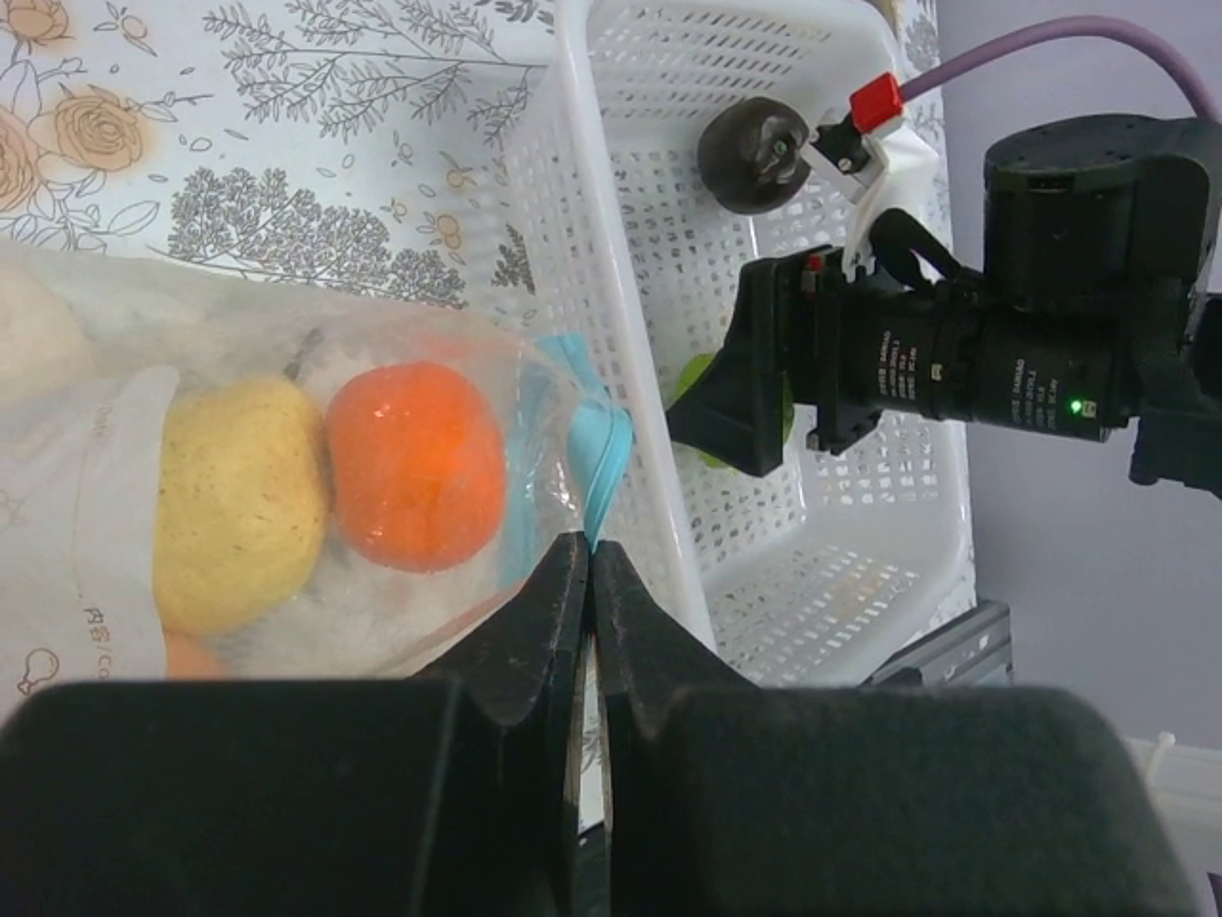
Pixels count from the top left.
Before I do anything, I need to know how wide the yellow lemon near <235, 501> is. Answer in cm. 4.9
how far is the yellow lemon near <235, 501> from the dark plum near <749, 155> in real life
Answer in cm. 33.3
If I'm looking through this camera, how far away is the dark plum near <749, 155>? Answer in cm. 41.9
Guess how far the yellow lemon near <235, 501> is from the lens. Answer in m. 0.221
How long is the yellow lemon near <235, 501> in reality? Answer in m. 0.080
